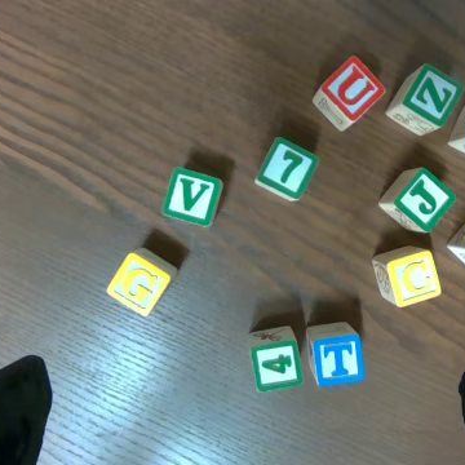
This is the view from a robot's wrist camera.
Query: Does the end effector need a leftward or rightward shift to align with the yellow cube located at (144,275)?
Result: left
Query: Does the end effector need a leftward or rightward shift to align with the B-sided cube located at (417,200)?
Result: right
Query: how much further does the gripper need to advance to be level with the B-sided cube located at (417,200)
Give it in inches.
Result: 7 in
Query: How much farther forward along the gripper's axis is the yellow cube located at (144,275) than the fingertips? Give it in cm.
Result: 15 cm
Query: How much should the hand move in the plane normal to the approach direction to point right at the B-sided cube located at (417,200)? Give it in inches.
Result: right by 4 in and down by 1 in
